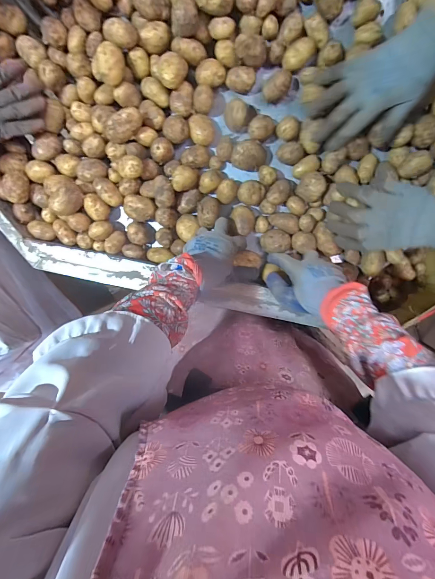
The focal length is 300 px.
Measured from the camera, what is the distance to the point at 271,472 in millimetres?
177

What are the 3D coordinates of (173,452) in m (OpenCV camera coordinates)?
(-0.030, 0.112, 0.207)

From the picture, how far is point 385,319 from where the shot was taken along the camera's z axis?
36.4 centimetres

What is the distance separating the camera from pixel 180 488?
180 millimetres

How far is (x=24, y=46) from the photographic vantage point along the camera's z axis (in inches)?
20.13

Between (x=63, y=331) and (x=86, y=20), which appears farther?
(x=86, y=20)

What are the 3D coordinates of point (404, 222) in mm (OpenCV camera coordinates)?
(278, -100, 448)

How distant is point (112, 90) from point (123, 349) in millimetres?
446

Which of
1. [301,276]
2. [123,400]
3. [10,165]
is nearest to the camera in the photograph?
[123,400]

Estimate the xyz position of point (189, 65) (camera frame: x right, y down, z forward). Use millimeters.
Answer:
(-45, -362, 487)

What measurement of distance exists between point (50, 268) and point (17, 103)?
264 mm

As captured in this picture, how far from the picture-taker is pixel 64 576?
149 mm

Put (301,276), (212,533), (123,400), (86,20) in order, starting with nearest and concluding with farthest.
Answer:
(212,533) < (123,400) < (301,276) < (86,20)

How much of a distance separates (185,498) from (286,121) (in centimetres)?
51.2

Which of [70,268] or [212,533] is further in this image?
[70,268]

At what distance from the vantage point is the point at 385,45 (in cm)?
41.0

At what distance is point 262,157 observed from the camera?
50.5 cm

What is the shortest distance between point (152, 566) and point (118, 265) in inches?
17.27

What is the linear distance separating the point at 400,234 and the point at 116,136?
477mm

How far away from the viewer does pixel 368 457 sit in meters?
0.204

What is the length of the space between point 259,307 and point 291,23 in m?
0.443

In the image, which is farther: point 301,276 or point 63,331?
point 301,276

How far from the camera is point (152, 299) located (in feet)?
1.132
